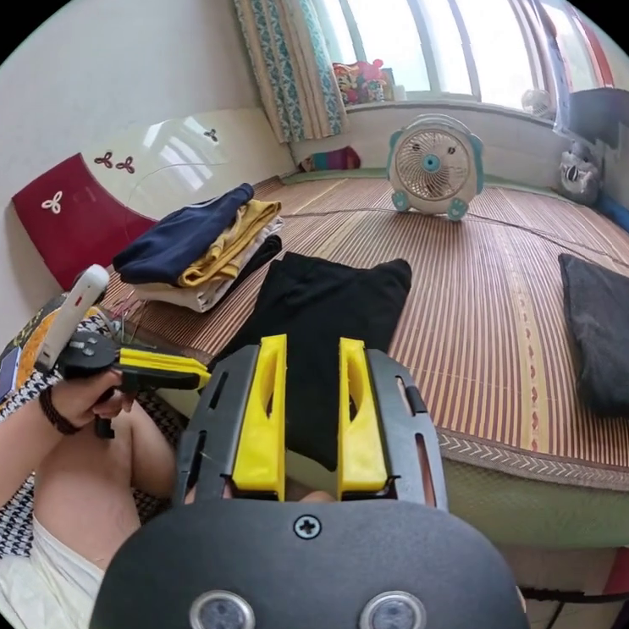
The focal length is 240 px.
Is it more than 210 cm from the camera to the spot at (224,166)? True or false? false
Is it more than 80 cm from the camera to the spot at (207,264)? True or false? false
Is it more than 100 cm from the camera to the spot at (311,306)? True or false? false
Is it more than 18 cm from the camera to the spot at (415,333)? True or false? true
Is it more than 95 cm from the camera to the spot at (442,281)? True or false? false
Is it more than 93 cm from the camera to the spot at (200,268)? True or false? false
